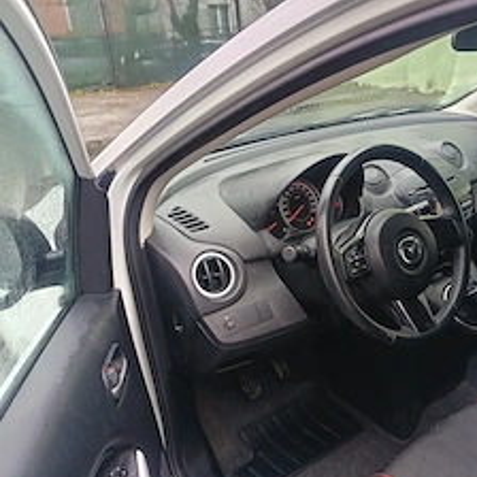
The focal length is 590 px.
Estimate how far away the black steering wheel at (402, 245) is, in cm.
112.5
